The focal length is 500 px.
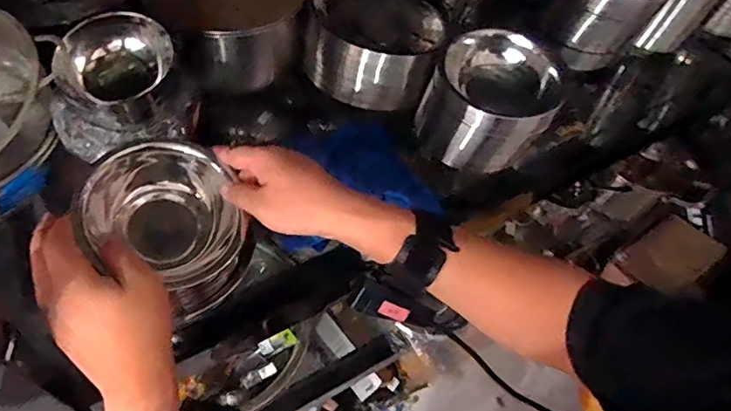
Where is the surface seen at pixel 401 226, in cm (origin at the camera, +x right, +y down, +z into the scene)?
(2.7, 1.6, 40.0)

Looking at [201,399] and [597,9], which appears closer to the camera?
[597,9]

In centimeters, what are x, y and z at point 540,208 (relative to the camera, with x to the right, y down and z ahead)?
(36.4, 0.4, 110.2)

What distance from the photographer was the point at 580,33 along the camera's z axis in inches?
26.75

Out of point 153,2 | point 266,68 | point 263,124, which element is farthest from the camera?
point 263,124

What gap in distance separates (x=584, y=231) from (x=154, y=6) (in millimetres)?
1038

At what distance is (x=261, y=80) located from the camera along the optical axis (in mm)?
691

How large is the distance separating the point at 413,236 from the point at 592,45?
45.4cm

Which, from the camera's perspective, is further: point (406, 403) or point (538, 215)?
point (406, 403)

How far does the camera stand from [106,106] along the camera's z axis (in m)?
0.470

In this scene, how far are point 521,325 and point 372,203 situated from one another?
0.153m

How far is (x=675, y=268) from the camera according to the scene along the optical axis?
4.651ft

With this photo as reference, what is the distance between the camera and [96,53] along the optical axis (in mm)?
473

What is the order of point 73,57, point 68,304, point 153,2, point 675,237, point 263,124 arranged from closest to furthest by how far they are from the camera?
point 68,304
point 73,57
point 153,2
point 263,124
point 675,237

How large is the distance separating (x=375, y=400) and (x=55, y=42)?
3.882 ft

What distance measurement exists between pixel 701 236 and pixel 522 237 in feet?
1.939

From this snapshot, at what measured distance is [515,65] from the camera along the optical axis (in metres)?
0.566

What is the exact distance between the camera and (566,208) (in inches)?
42.69

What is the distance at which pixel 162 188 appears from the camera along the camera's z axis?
1.404ft

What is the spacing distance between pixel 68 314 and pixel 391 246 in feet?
0.774

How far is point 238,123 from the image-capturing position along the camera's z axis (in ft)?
3.494

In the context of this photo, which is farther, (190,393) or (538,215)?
(538,215)

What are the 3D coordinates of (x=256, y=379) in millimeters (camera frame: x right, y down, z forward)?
(-177, 276, 808)
